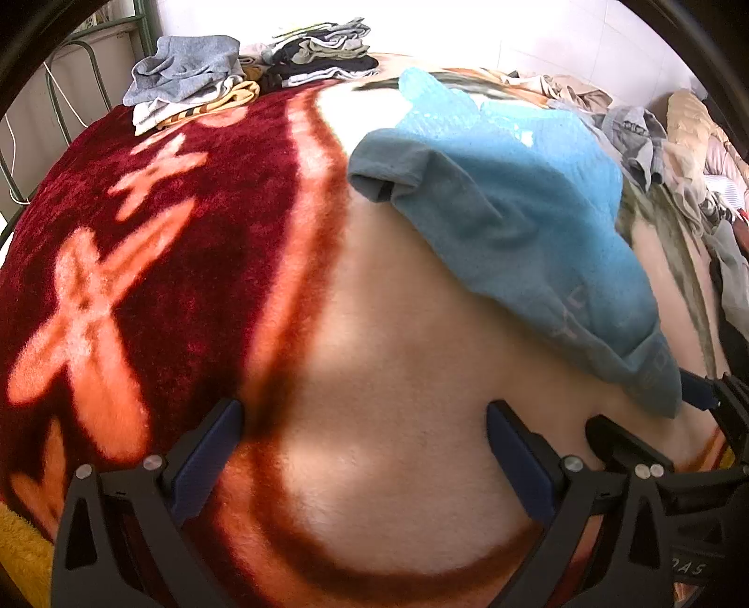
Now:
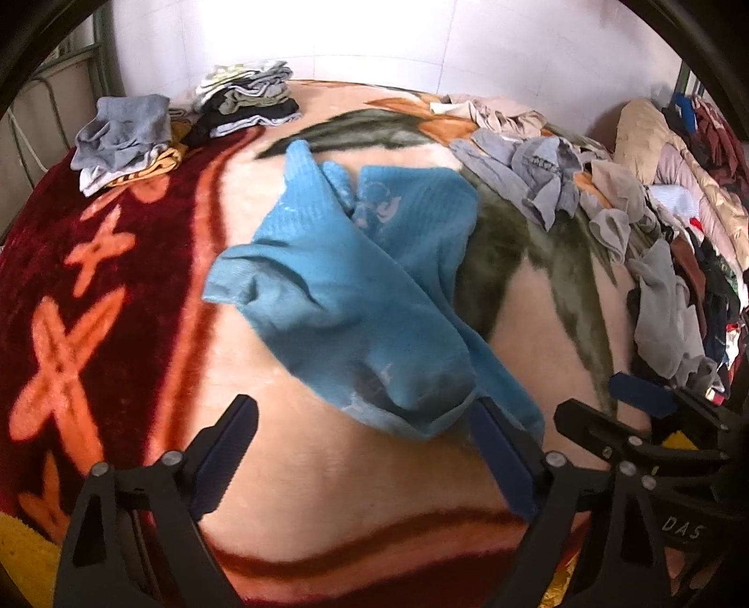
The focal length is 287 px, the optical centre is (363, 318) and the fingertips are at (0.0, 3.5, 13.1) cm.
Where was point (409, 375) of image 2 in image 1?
[606, 296]
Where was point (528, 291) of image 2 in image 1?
[646, 244]
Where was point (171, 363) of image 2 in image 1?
[274, 285]
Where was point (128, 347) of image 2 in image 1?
[199, 267]
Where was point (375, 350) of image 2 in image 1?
[560, 268]
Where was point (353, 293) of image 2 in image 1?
[530, 202]
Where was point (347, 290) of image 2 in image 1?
[522, 198]
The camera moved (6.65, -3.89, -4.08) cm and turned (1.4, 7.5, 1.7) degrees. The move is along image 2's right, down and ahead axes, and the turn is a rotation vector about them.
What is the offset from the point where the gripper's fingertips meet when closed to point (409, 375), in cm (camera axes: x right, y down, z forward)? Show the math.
Same point in image 1: (606, 296)
Lens distortion: too large to triangulate
Estimated depth: about 14.1 cm
Right of the camera = (x - centre x) * depth / focal length = (409 - 363) * 14.1 / 287 = 2.3 cm
Down from the camera = (y - centre y) * depth / focal length = (375 - 318) * 14.1 / 287 = 2.8 cm
Offset = (right, down, depth) - fingertips = (2.3, 2.8, 14.1) - (0.0, 3.5, 13.1) = (2.3, -0.7, 1.0) cm
Would the fingertips close on that exact spot? maybe
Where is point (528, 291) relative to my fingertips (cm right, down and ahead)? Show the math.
Same point in image 1: (646, 244)
Lens distortion: too large to triangulate
Estimated depth: about 20.1 cm
Right of the camera: about 13.2 cm
Down from the camera: about -2.2 cm
Offset = (right, down, depth) - fingertips = (13.2, -2.2, 20.1) - (0.0, 3.5, 13.1) = (13.2, -5.7, 7.0) cm
Would the fingertips close on that exact spot? no
